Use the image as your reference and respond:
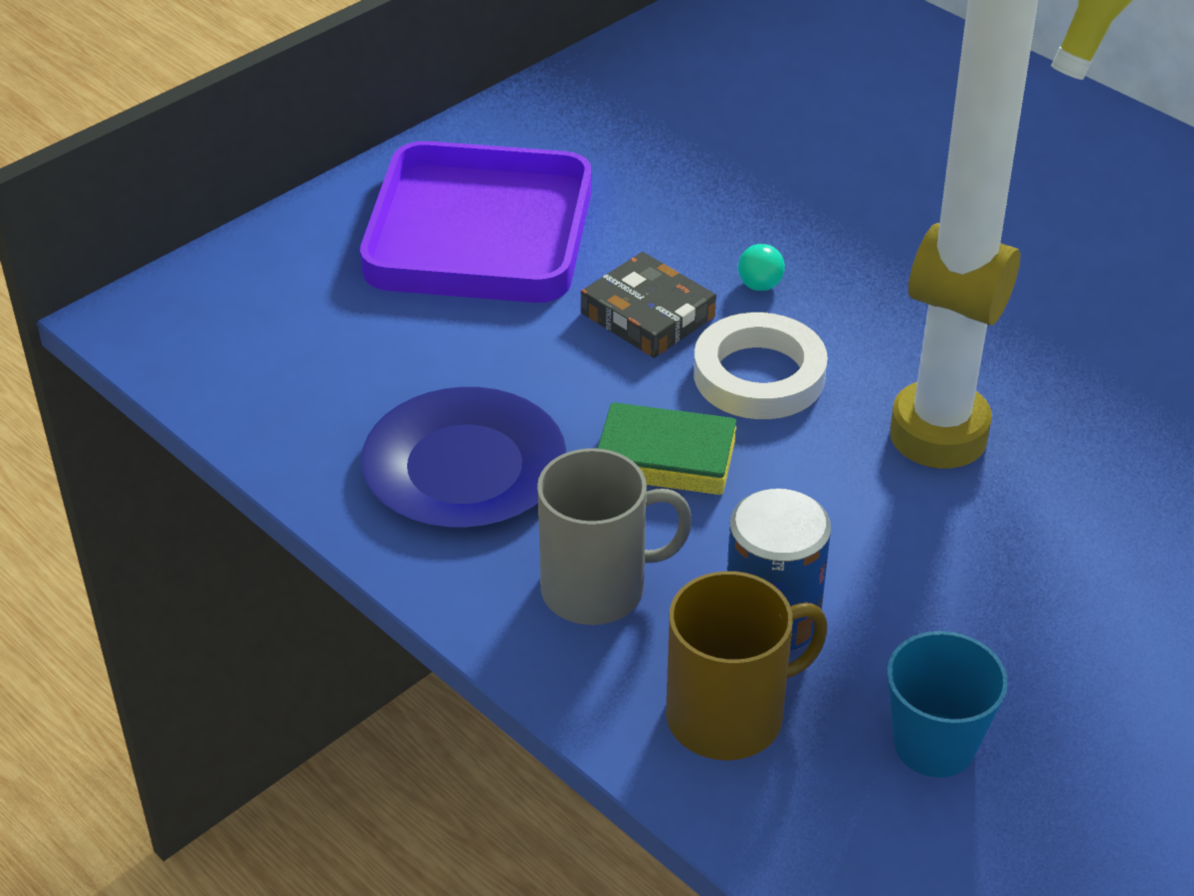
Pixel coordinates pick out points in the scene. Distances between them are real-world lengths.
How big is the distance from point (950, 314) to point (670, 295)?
30.7 centimetres

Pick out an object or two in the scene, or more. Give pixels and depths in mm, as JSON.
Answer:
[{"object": "sponge", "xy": [672, 445], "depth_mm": 1630}, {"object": "plate", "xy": [461, 456], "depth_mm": 1653}]

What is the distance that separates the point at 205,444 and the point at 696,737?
0.520 m

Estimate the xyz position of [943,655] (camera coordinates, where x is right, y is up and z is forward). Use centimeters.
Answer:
(25.0, -14.9, 142.0)

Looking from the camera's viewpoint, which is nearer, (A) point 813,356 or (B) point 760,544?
(B) point 760,544

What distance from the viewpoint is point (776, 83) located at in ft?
6.814

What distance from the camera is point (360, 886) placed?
2.320m

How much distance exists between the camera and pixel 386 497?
1.603 m

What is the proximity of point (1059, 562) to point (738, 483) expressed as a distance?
10.47 inches

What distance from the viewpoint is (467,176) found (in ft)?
6.392

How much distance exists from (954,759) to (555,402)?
49.9 centimetres

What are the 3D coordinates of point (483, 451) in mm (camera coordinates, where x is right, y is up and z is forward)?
(-96, -3, 1657)

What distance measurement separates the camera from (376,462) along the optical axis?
163.5cm

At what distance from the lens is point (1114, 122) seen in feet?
6.634

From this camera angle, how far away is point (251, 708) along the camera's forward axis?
7.603 feet

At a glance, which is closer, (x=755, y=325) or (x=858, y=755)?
(x=858, y=755)

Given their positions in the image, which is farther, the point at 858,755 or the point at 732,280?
the point at 732,280

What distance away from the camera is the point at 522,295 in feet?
5.919
